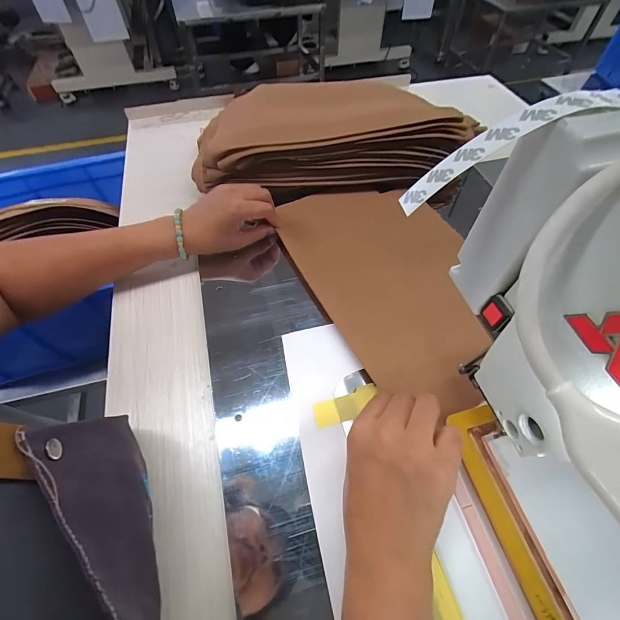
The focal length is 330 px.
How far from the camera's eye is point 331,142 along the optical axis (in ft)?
1.49

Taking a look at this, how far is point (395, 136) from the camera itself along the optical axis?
0.45m

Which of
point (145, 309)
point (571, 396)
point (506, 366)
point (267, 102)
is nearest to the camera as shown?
point (571, 396)

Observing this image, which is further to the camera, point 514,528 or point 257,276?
point 257,276

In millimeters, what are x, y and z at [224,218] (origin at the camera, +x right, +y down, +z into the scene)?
(-98, -103, 370)

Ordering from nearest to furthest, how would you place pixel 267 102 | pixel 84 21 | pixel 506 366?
pixel 506 366
pixel 267 102
pixel 84 21

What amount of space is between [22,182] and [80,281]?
48.9 cm

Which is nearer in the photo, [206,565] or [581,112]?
[581,112]

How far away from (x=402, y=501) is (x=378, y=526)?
24 millimetres

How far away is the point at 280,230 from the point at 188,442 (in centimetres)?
27.9

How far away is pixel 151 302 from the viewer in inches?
15.51

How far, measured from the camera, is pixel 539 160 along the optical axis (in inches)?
6.38

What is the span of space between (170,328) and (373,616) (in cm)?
31.1

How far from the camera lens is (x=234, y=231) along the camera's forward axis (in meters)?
0.39

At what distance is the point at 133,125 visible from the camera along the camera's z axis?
65.8 cm

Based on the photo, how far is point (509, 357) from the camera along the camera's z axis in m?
0.22

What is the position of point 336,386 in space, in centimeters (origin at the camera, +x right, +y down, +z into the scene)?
(2.7, 7.8, 33.1)

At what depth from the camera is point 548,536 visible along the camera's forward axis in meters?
0.27

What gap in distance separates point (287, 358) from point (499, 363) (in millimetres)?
200

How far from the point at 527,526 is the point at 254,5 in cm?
231.7

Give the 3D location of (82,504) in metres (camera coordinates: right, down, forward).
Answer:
(-0.127, 0.109, 0.182)

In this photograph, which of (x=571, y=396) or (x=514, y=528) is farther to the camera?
(x=514, y=528)

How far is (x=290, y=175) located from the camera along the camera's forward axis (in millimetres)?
474
